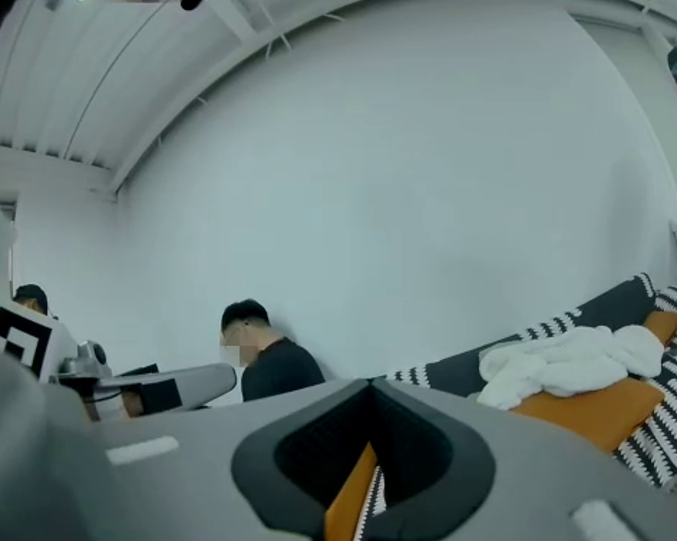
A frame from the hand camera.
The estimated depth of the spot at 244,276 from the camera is 113.0 cm.
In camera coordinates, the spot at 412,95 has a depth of 80.3 cm.
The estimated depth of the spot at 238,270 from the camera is 114.4 cm.
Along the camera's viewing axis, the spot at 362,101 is 88.6 cm out.
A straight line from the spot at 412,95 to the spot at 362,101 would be 23.6 cm long.
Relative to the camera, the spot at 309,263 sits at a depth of 99.3 cm.
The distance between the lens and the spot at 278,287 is 105.4 cm.
